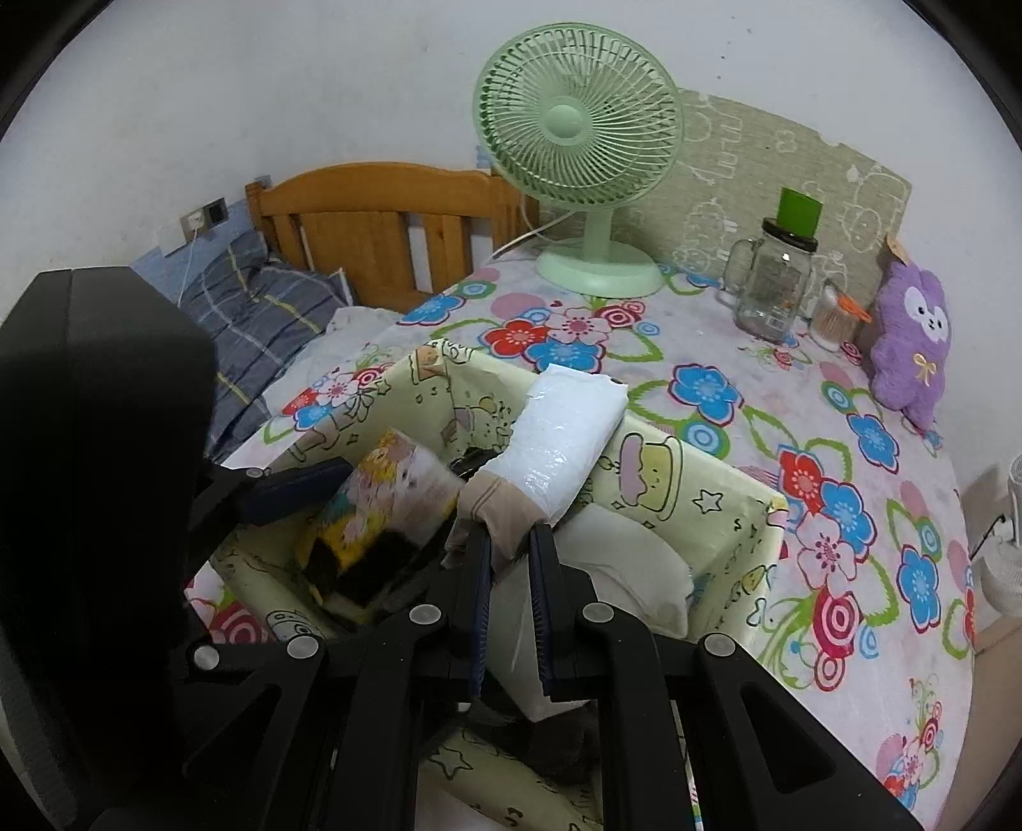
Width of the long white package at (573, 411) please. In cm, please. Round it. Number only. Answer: 3
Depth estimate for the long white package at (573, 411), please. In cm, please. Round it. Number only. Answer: 14
